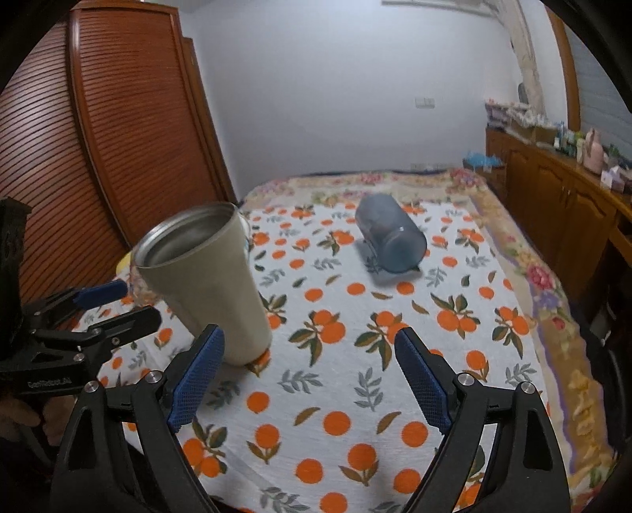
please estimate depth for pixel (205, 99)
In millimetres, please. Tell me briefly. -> The scene depth at pixel (205, 99) is 1856 mm.
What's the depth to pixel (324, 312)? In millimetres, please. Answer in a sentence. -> The distance between the camera and pixel (324, 312) comes out to 252 mm.
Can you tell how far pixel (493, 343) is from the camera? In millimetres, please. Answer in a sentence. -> In this image, the depth of pixel (493, 343) is roughly 172 mm.
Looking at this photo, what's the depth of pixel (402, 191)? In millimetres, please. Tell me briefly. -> Pixel (402, 191) appears at a camera distance of 1093 mm.
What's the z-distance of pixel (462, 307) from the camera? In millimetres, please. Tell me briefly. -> The depth of pixel (462, 307) is 216 mm.
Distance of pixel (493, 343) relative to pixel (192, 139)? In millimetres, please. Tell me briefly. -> The distance of pixel (192, 139) from pixel (493, 343) is about 1445 mm.
